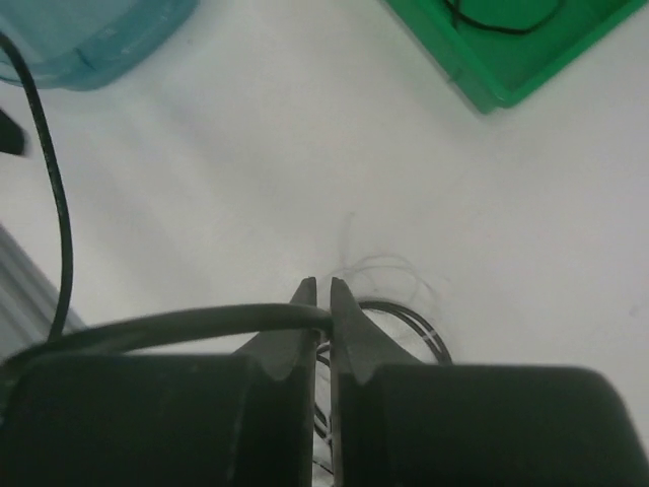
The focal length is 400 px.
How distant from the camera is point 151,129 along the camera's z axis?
409 mm

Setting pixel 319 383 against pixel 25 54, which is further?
pixel 25 54

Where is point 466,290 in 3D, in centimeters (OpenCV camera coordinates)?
(14.0, 4.1, 39.0)

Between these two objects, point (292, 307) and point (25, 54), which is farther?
point (25, 54)

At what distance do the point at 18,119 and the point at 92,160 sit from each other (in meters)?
0.093

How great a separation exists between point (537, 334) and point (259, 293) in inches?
10.92

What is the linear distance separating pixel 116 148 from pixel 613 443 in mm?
463

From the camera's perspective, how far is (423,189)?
1.315 feet

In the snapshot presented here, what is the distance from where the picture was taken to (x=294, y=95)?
412mm

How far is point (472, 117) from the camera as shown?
0.409m

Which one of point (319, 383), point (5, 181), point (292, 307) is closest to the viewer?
point (292, 307)

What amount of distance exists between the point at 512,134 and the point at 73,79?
42.0 cm

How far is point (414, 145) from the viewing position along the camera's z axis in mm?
406

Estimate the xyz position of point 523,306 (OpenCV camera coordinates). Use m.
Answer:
(0.196, 0.057, 0.389)

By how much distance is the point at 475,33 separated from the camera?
0.414 meters

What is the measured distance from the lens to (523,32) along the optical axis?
16.20 inches

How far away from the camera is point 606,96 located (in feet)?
1.348
